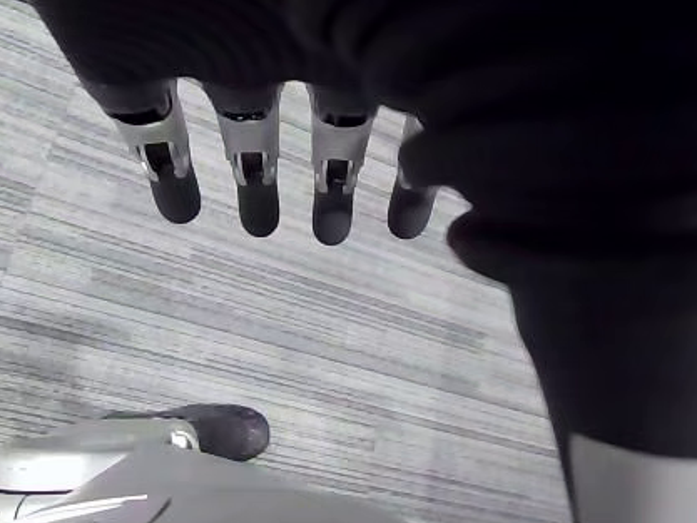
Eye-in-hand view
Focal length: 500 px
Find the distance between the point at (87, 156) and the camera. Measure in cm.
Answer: 55.8 cm
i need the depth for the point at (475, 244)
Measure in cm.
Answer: 9.0 cm
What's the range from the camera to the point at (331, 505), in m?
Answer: 0.118 m
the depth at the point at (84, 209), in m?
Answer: 0.541 m
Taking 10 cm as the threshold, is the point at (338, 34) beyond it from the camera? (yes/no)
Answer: No
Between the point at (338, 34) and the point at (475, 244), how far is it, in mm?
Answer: 42 mm
